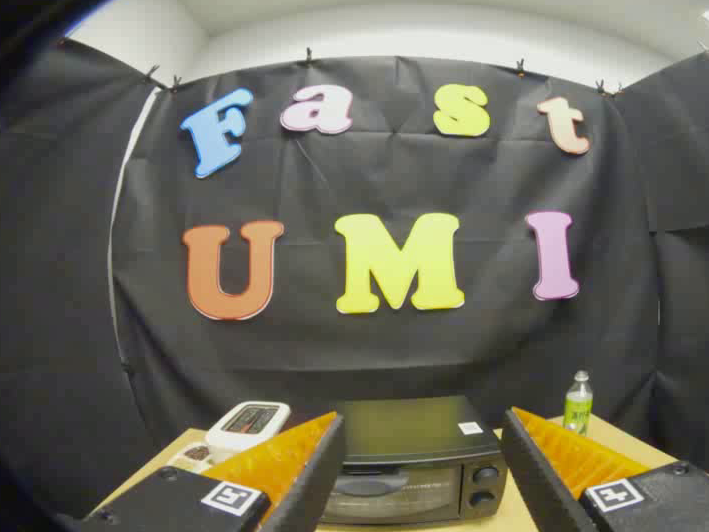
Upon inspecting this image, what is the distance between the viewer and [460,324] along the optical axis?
0.798 metres

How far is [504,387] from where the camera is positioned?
760 millimetres

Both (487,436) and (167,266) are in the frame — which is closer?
(487,436)

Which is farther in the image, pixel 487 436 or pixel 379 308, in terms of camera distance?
pixel 379 308

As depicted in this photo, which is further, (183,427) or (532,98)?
(532,98)

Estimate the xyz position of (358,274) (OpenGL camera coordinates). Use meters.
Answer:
(0.010, -0.025, -0.856)

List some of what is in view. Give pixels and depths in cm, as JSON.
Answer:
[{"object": "dark display", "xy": [247, 425], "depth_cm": 49.8}]

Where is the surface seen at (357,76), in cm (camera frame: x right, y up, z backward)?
(-3.5, 81.0, -103.1)

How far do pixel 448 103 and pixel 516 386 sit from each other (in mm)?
1083

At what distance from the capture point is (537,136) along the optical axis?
0.957m

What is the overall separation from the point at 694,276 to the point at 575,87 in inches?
41.52

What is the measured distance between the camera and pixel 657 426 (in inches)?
24.97

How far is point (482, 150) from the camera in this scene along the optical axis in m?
0.948

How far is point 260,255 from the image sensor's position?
881 millimetres

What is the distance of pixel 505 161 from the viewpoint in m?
0.937

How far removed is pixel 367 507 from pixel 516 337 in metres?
0.647

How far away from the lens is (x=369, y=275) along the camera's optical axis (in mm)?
854

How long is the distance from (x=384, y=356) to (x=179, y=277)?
2.108ft
